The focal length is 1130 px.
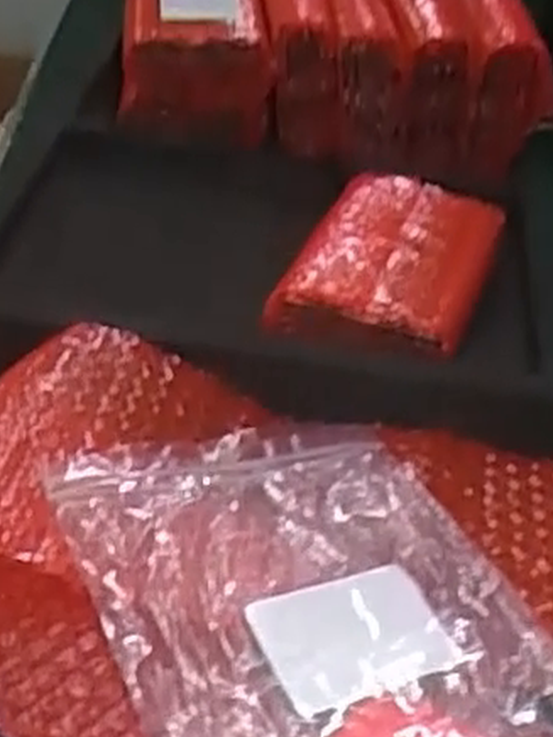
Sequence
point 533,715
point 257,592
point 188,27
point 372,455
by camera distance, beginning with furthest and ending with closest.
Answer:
point 188,27, point 372,455, point 257,592, point 533,715

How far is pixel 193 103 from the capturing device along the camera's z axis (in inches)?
28.20

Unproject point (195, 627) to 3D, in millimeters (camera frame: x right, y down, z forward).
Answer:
(-30, 96, 410)

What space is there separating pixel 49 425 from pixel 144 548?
0.072 metres

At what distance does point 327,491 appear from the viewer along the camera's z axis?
1.578ft

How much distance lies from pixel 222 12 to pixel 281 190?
0.120 m

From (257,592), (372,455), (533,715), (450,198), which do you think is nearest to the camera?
(533,715)

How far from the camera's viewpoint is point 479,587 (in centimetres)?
43.9

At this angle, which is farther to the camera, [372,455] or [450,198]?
[450,198]

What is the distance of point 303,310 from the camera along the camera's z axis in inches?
21.39

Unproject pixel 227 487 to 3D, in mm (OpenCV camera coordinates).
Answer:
(-20, 49, 462)

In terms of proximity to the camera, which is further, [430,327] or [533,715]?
[430,327]

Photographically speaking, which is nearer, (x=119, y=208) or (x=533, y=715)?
(x=533, y=715)

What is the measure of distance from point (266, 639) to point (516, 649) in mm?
92

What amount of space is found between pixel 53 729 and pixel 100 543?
0.076 metres

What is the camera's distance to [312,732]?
382 mm

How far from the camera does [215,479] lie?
1.521ft

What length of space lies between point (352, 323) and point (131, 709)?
0.735ft

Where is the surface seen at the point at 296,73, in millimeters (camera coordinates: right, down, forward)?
(12, -178, 700)

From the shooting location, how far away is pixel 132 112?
2.434 ft

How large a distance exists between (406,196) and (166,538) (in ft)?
0.913

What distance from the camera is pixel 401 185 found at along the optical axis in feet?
2.091

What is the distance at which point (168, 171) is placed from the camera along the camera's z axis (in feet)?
2.513
